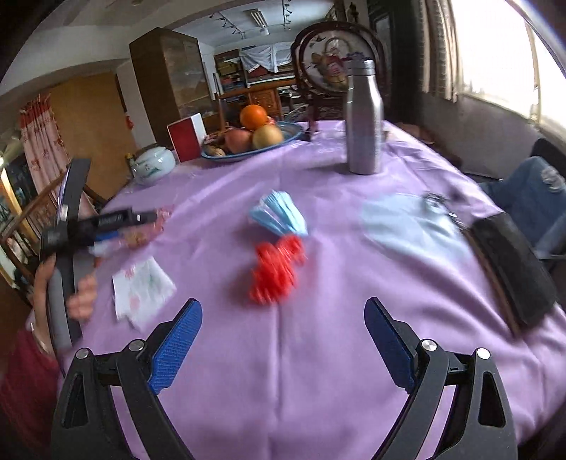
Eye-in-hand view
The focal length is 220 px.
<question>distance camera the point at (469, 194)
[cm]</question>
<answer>26.4</answer>
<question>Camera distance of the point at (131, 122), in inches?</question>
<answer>71.1</answer>
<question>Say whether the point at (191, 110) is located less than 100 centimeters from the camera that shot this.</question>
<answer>No</answer>
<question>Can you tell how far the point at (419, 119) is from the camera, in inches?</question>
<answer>51.7</answer>
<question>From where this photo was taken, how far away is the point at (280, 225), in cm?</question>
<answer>24.9</answer>
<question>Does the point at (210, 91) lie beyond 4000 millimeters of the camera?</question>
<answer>No</answer>
